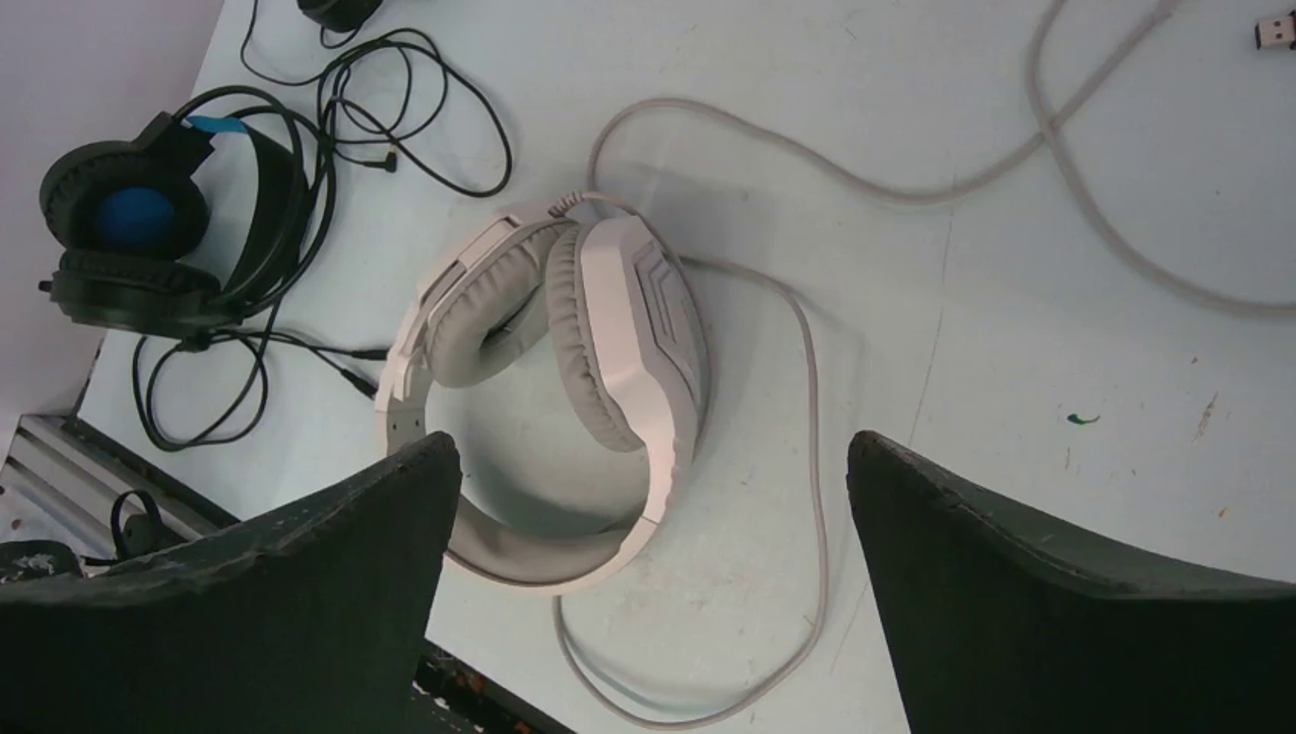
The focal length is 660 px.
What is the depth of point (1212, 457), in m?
0.280
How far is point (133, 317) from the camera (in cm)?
46.6
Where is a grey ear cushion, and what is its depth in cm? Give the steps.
Position in the image: (601, 413)
Edges: (559, 239), (610, 448)
Size in the image = √((610 − 559)² + (448 − 239)²) = 215 px
Actual size ≈ 10.3 cm
Distance from the camera = focal length × actual size / size in the image = 660 × 10.3 / 215 = 31.6 cm
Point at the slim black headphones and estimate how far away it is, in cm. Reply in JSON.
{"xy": [123, 205], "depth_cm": 49.9}
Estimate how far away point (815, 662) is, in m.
0.329
